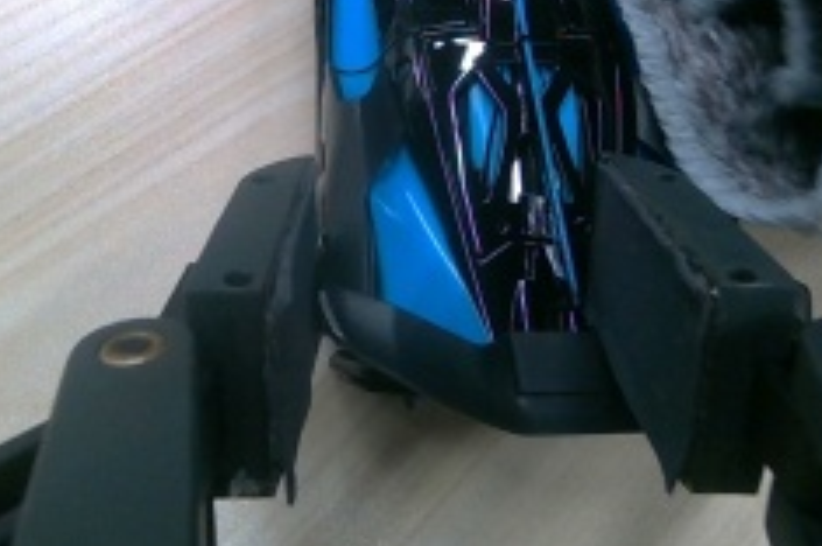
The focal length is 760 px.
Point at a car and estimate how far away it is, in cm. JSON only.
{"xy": [480, 92], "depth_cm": 10.4}
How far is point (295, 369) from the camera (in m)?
0.082
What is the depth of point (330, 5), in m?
0.127
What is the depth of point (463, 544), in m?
0.114
